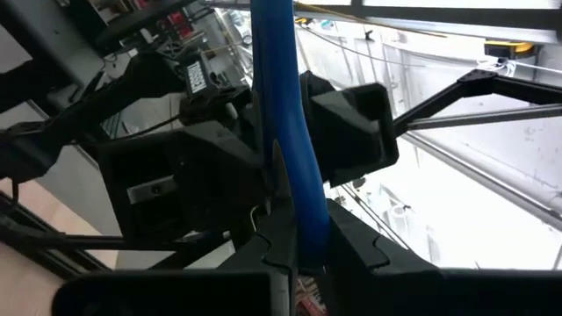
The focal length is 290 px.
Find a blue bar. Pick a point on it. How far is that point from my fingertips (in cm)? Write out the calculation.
Where the fingertips would meet: at (309, 210), depth ~ 11.0 cm
Blue bar: at (285, 132), depth ~ 8.5 cm
Forward = object depth - fingertip depth = 8.5 - 11.0 = -2.5 cm
Right of the fingertips ~ -0.9 cm
Down from the fingertips ~ -2.8 cm
Straight-line distance = sqrt(forward**2 + right**2 + down**2) = sqrt((-2.5)**2 + (-0.9)**2 + (-2.8)**2) = 3.9 cm
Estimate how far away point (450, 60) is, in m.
2.501
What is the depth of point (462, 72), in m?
2.439
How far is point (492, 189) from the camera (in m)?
2.871
